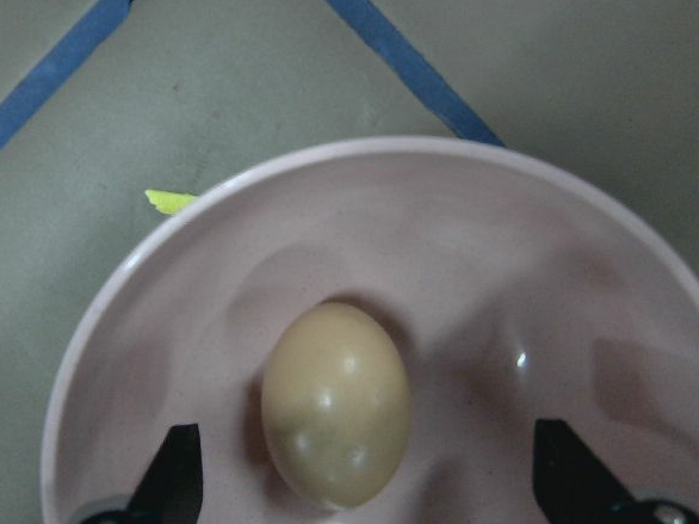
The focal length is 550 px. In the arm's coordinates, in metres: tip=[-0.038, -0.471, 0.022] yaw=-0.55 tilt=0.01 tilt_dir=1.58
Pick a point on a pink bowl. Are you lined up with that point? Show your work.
Pink bowl: pixel (530, 302)
Spot straight below the gripper: (363, 437)
Offset right in the picture: about 0.047 m
Offset up in the picture: about 0.040 m
Picture right, in the arm's axes = (cos(yaw), sin(yaw)) = (cos(-0.55), sin(-0.55)) = (0.853, -0.523)
Picture up, in the arm's axes = (-sin(yaw), cos(yaw)) = (0.523, 0.853)
Move = offset right * picture right + offset up * picture up = 0.047 * (0.853, -0.523) + 0.040 * (0.523, 0.853) = (0.061, 0.010) m
New position = tip + move = (-0.038, -0.471) + (0.061, 0.010) = (0.023, -0.461) m
Distance to move = sqrt(0.061^2 + 0.010^2) = 0.062 m
Lined up (within 0.02 m)? 0.062 >= 0.02, so no
